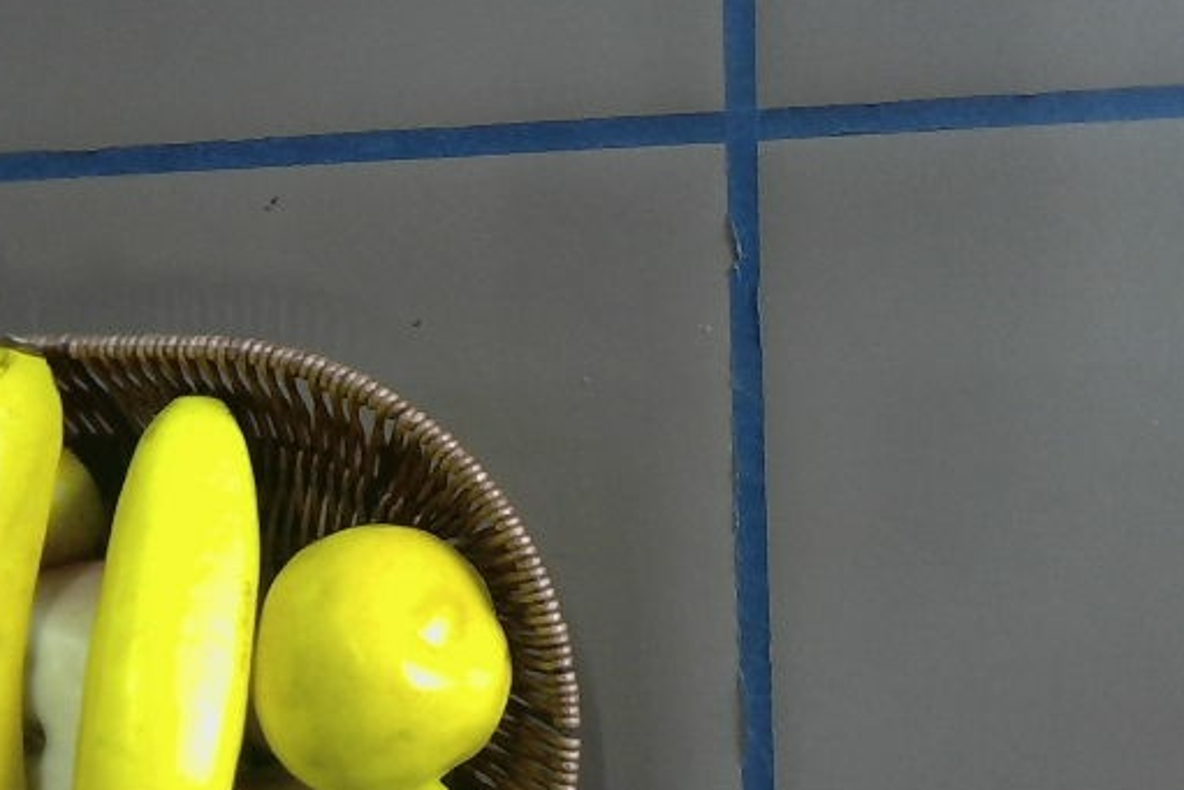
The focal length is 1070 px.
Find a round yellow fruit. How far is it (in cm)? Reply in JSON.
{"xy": [381, 661], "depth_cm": 28.3}
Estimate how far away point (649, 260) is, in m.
0.350
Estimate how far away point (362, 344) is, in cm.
36.1
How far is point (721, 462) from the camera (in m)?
0.348
